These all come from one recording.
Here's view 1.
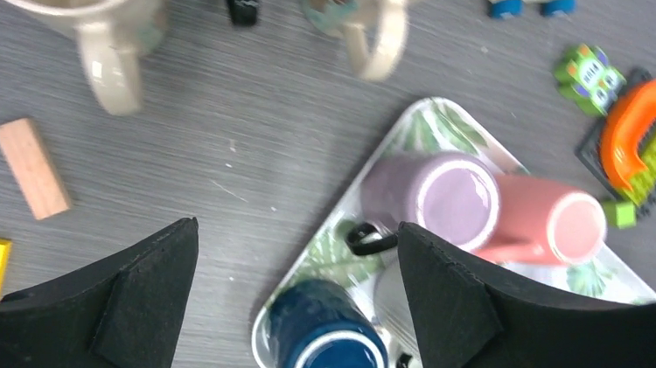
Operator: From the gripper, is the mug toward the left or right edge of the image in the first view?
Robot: left
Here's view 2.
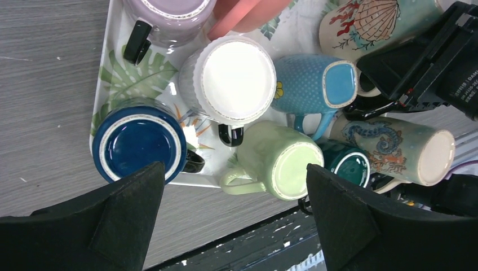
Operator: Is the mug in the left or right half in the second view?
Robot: left
